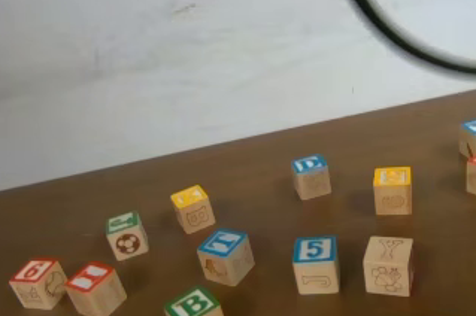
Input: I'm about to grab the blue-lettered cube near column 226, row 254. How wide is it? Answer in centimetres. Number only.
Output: 4.2
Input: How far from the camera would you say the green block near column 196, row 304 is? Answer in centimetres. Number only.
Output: 32.4
